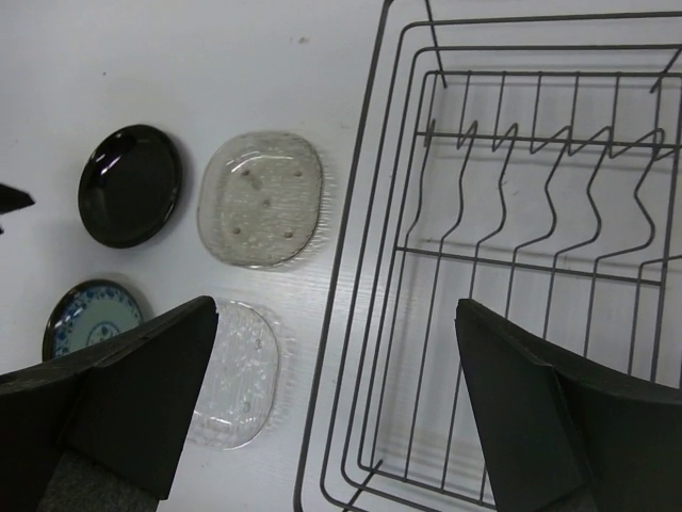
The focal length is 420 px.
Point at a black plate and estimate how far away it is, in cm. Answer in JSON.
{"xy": [131, 180], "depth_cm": 50.6}
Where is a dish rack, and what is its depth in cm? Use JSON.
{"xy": [513, 184], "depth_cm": 37.4}
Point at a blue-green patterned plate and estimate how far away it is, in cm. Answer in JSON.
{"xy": [98, 309], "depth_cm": 49.0}
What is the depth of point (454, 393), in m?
0.361
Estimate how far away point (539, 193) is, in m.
0.366
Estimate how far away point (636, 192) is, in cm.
34.1
